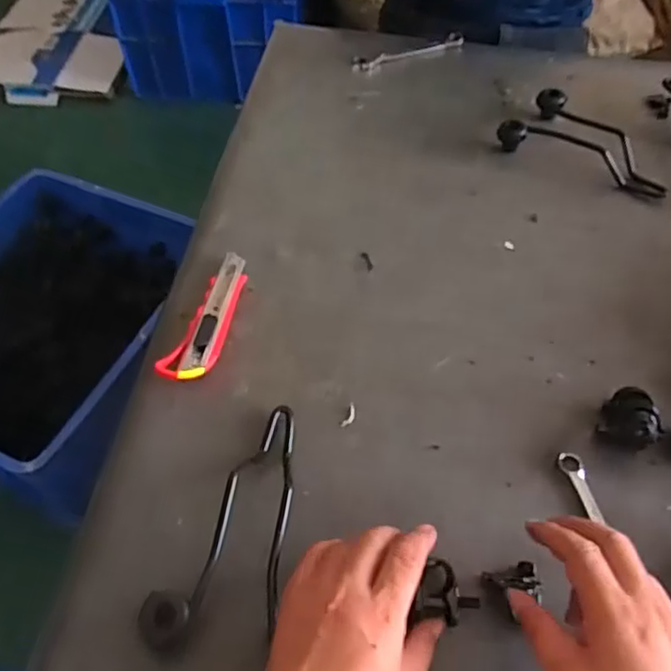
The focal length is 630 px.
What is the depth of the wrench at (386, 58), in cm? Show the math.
Opposite edges: (352, 66), (463, 39)
Real size across the view ≈ 15.7 cm
Size in pixels = sqrt((463 - 352)^2 + (66 - 39)^2) = 114 px
Depth = focal length * real size / size in pixels = 630 * 15.7 / 114 = 86.8 cm
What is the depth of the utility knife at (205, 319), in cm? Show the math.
Opposite edges: (244, 260), (167, 379)
Real size across the view ≈ 13.3 cm
Size in pixels = sqrt((244 - 167)^2 + (379 - 260)^2) = 142 px
Depth = focal length * real size / size in pixels = 630 * 13.3 / 142 = 59.0 cm
